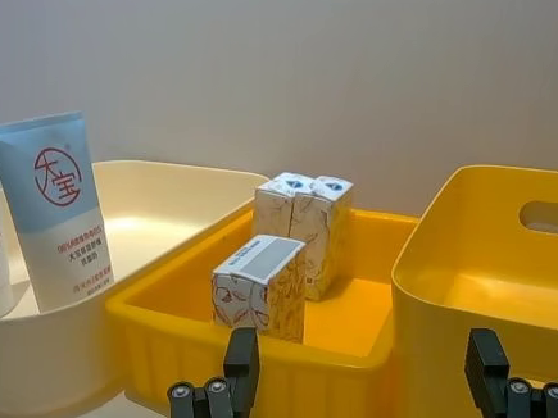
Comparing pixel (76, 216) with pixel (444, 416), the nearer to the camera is pixel (444, 416).
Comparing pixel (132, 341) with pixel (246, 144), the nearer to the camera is pixel (132, 341).
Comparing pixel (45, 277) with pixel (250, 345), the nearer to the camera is pixel (250, 345).
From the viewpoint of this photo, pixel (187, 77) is 59.0cm away.
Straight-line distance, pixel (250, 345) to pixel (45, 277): 22.3cm.
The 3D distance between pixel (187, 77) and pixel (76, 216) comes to 28.7cm.
